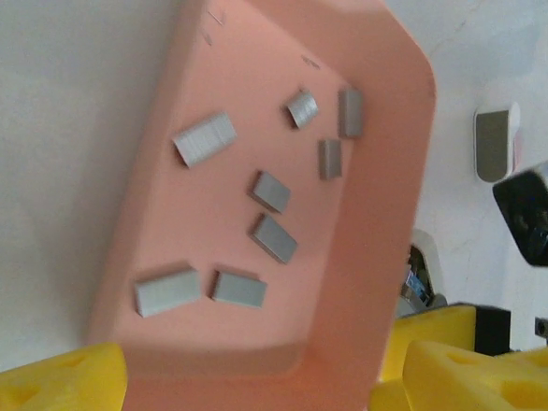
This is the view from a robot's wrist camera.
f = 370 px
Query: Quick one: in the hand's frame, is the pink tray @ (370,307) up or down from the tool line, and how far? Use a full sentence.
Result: The up/down move of the end effector in its own frame that lines it up with the pink tray @ (370,307) is 4.4 cm down.
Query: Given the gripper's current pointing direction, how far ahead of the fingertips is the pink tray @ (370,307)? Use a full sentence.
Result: Along the gripper's pointing direction, the pink tray @ (370,307) lies ahead of the fingertips by 7.6 cm.
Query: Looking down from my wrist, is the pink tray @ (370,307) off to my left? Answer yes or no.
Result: no
